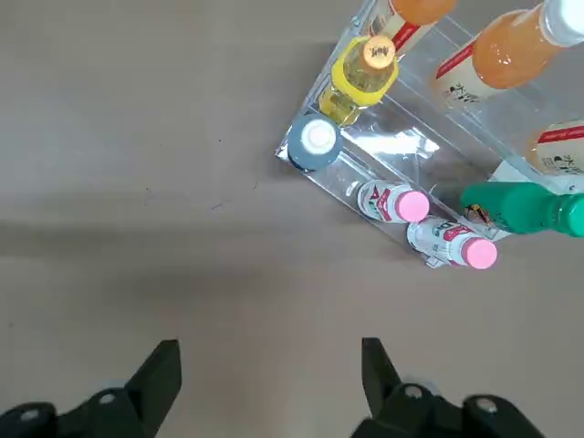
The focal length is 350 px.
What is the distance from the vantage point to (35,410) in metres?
0.10

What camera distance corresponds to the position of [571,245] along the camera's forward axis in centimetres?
65.2

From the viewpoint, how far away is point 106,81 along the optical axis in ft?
1.97

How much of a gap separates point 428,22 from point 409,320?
1.682ft

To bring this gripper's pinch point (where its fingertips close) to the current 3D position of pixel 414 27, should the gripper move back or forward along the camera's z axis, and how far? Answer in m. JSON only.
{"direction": "forward", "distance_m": 0.176}

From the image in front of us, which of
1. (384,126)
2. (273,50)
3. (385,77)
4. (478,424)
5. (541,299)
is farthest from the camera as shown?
(541,299)

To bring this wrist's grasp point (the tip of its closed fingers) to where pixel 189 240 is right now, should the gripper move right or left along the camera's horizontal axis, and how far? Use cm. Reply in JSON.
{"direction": "left", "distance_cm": 17.8}

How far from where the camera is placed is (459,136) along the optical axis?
0.56m

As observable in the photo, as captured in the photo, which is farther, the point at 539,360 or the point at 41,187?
the point at 539,360

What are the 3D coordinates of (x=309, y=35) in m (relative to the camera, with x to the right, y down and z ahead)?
(0.028, -0.316, 0.598)

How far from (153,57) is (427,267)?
2.004ft

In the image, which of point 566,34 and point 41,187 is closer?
point 566,34

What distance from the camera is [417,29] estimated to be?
1.101 ft

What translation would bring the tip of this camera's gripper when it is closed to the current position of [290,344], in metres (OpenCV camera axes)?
(0.004, 0.178, 0.508)

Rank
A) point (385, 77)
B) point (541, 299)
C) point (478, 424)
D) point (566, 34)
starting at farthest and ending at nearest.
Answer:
point (541, 299), point (385, 77), point (566, 34), point (478, 424)

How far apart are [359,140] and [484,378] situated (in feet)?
1.70

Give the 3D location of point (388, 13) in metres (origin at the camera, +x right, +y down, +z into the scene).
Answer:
(0.091, -0.198, 0.335)

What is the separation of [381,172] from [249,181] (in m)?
0.23

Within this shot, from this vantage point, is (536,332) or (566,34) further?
(536,332)

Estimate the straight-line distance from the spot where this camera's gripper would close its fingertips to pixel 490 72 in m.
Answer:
0.31

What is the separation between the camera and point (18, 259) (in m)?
0.63

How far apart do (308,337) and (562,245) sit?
1.646 ft

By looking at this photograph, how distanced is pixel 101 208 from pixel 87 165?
7.9 centimetres

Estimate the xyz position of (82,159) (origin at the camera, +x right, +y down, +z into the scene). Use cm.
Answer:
(-36.9, -10.8, 61.5)

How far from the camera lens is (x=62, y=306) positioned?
25.40 inches

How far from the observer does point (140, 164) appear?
0.62 meters

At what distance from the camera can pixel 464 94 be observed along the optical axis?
37.0 cm
